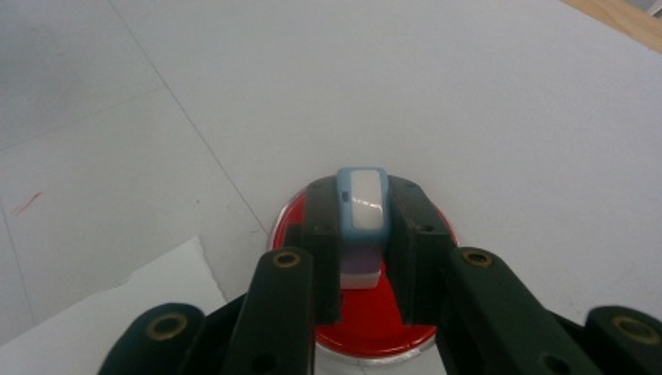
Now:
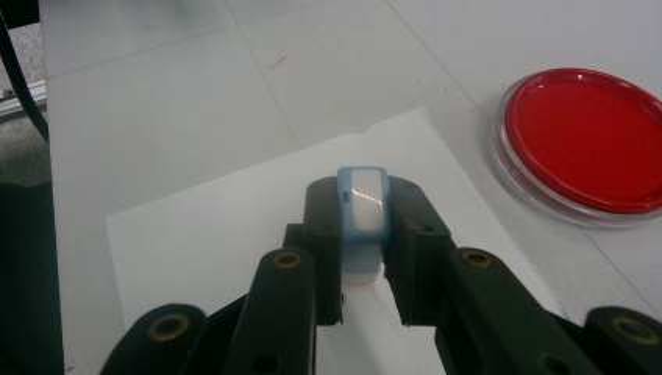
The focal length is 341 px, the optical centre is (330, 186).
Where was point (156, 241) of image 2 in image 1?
out of view
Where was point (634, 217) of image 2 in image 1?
[403, 356]
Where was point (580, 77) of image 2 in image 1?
hidden
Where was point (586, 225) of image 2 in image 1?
[367, 363]
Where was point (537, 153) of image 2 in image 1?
hidden
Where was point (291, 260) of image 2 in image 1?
on the gripper
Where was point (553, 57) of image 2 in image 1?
[350, 147]
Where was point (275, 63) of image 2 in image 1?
[26, 203]
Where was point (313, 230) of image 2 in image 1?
on the gripper
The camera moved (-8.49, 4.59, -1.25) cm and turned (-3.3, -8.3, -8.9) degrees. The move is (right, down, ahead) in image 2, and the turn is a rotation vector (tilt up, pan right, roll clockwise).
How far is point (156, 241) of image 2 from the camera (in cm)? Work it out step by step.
Same point in image 1: out of view, so can't triangulate
Depth by eye ≈ 13.7 cm
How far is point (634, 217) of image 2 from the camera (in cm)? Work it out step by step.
Same point in image 1: (403, 356)
Lens distortion: small
Corrected for the turn = (403, 356) rotated by (3.3, 8.3, 8.9) degrees = (427, 351)
Parallax in x = 427 - 634 = -207 px
Pixels from centre = 427 - 330 = 97 px
Depth = (focal length * move right - pixels from centre * move ahead) / parallax = (341 * (-8.49) - 97 * (-1.25)) / (-207) = (-2895.09 - (-121.25)) / (-207) = -2773.84 / (-207) = 13.4 cm
